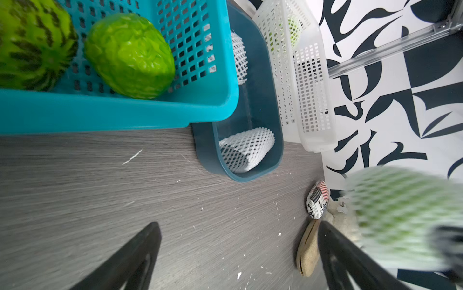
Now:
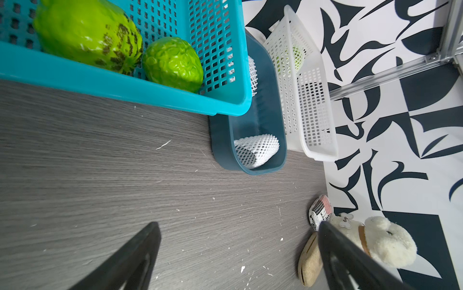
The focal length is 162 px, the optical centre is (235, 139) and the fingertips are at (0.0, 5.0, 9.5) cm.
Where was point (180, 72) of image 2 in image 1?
[139, 65]
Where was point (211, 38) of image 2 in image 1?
[183, 12]
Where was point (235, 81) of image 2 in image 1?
[216, 71]
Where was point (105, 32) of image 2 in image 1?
out of view
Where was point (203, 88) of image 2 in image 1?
[177, 81]
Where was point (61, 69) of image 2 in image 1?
out of view
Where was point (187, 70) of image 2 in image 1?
[147, 62]
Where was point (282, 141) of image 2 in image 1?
[278, 133]
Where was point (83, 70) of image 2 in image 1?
out of view
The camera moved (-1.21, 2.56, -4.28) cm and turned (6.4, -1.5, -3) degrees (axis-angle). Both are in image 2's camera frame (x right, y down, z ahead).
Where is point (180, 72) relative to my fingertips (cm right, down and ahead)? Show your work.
Match in image 1: (139, 65)
Lens distortion: small
With the camera's turn undone = (139, 65) rotated by (-6.4, 1.5, 3) degrees = (152, 82)
Shift in x = 152 - 180 = -28 px
Pixels from centre = 152 - 235 = -83 px
Depth = (focal length * move right - pixels from centre * move ahead) / shift = (162 * (-1.21) - (-83) * (-4.28)) / (-28) = (-196.02 - 355.24) / (-28) = -551.26 / (-28) = 19.7 cm
Right of the camera ~ -6.7 cm
Down from the camera ~ -7.6 cm
From the fingertips = (right, down, depth) - fingertips = (-6.7, -7.6, 19.7) - (0.0, 5.0, 9.5) = (-6.7, -12.6, 10.2) cm
Is that point where the fingertips would close? no
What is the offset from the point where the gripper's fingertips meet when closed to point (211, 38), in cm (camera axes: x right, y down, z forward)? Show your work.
Match in image 1: (183, 12)
Lens distortion: small, but non-square pixels can throw off triangulation
Depth by eye ~ 24.7 cm
Right of the camera ~ -3.6 cm
Down from the camera ~ -14.4 cm
From the fingertips = (right, down, depth) - fingertips = (-3.6, -14.4, 24.7) - (0.0, 5.0, 9.5) = (-3.6, -19.4, 15.2) cm
Is that point where the fingertips would close? no
